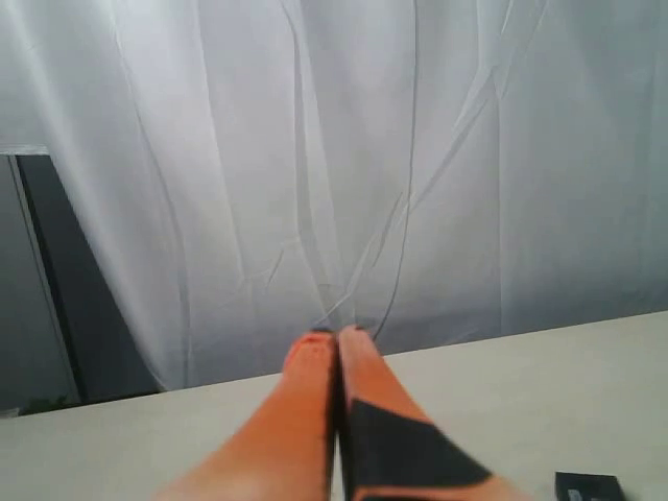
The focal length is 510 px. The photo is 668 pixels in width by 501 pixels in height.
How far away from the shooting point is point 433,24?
26.56 inches

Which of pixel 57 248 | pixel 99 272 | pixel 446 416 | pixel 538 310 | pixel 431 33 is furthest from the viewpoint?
pixel 57 248

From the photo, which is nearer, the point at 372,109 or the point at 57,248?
the point at 372,109

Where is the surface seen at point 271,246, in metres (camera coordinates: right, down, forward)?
(-0.088, 0.028, 0.743)

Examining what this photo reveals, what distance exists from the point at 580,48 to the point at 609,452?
1.710 ft

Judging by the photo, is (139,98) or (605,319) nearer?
(139,98)

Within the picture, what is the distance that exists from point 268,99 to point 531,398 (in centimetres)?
49.8

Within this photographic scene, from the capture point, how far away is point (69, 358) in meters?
0.998

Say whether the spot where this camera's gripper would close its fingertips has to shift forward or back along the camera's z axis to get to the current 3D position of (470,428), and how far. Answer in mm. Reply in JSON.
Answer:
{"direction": "forward", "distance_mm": 466}

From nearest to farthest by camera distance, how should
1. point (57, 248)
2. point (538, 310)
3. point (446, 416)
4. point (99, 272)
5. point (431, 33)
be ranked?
1. point (446, 416)
2. point (431, 33)
3. point (99, 272)
4. point (538, 310)
5. point (57, 248)

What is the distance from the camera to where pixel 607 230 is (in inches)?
32.46

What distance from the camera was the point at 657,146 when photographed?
31.14 inches

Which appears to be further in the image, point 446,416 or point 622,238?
point 622,238

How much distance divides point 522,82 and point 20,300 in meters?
0.933

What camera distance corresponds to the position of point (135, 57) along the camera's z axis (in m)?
0.627

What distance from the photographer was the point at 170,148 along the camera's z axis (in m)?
0.670

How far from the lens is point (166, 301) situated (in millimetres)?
734

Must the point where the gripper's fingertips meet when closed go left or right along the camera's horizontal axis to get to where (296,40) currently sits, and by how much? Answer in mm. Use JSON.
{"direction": "left", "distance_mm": 46}

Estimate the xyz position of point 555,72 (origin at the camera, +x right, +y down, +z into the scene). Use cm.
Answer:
(31.4, -21.7, 72.8)

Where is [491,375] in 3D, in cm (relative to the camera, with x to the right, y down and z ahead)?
(20.9, 19.5, 68.1)

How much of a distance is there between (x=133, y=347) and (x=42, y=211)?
337 mm

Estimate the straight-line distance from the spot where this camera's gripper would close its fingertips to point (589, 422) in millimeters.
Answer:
575

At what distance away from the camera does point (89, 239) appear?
2.278ft

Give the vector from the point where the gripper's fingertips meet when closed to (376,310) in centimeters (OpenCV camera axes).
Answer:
(6.7, 9.9, 68.6)

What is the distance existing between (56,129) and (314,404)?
670mm

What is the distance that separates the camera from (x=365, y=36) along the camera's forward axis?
0.664m

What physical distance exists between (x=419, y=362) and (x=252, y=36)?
19.22 inches
